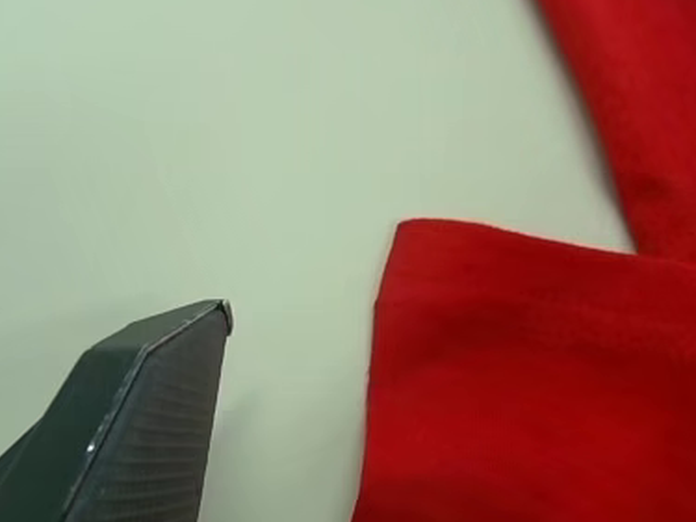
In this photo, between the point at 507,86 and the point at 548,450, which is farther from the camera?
the point at 507,86

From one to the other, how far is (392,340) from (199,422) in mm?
46

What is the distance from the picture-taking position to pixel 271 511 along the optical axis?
4.31 inches

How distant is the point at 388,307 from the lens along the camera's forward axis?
0.425 ft

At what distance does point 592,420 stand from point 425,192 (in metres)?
0.053

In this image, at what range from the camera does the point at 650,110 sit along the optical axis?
158 millimetres

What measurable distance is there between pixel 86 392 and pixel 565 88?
0.421ft

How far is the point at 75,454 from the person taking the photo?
0.063 metres

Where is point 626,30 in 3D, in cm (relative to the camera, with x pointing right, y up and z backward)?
(6.7, 5.6, -17.1)

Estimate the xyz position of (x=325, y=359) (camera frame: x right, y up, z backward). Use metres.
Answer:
(-0.004, -0.016, -0.123)

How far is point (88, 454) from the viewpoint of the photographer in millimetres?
63

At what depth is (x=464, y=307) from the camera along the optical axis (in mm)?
129

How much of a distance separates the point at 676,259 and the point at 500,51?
6.3 cm

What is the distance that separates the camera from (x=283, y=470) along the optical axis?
0.113 metres

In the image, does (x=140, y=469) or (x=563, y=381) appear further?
(x=563, y=381)

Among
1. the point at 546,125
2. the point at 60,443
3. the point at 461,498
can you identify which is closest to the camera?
the point at 60,443

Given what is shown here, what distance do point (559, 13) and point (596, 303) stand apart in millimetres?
83

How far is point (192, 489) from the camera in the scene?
3.41 inches

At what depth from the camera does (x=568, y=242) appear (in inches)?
5.40

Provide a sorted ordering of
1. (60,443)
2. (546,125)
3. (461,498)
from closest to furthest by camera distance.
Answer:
(60,443)
(461,498)
(546,125)

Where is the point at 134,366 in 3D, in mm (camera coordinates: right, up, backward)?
(-20, -10, -72)

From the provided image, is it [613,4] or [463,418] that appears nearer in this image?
[463,418]

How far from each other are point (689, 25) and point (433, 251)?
9.6cm
